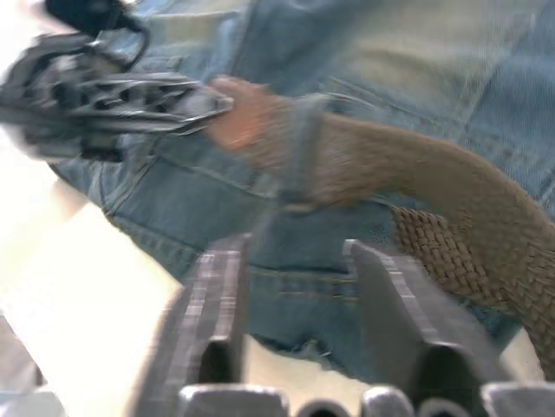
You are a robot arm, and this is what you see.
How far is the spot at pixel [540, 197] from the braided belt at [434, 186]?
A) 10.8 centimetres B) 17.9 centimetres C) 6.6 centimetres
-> C
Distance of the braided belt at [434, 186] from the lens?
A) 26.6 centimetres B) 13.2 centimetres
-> B
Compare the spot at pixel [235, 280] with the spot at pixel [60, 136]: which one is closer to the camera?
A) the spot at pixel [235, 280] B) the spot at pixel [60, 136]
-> A
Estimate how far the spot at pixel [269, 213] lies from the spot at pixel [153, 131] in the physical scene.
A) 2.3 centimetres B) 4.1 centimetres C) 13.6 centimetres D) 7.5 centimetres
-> D
